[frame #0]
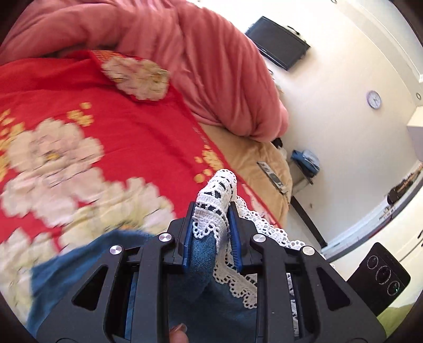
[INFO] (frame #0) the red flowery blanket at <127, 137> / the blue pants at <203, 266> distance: 9.5 inches
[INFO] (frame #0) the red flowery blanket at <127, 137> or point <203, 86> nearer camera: The red flowery blanket at <127, 137>
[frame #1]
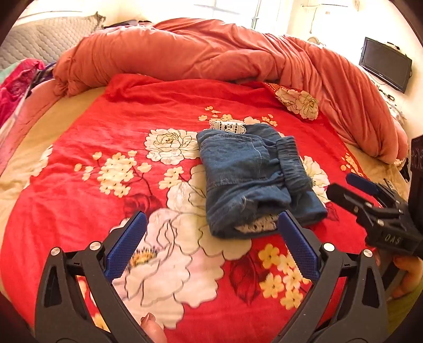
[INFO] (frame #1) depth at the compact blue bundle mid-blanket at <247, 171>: 7.7 inches
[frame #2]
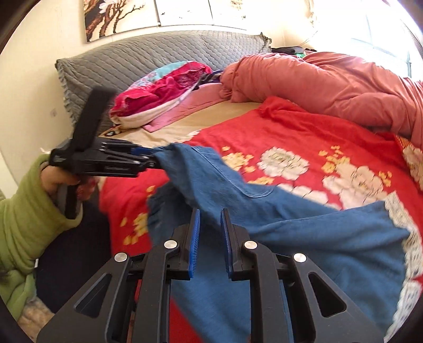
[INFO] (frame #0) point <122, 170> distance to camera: 8.2 inches
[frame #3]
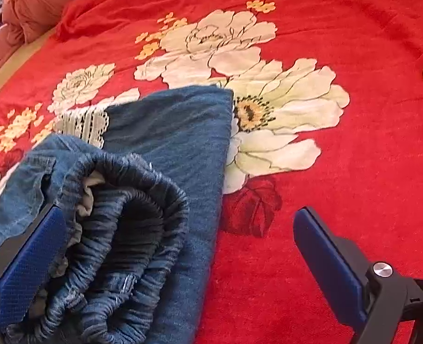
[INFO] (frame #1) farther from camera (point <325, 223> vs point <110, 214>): Point <325, 223>
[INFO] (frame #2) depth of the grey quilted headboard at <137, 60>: 30.9 inches
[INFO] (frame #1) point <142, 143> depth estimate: 11.1 inches
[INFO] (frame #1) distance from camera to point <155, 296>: 4.4 inches
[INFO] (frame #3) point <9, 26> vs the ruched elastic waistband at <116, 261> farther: Point <9, 26>
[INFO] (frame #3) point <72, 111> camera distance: 8.9 inches
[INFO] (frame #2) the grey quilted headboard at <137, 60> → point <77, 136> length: 39.1 inches
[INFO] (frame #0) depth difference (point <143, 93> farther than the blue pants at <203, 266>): 8.6 inches
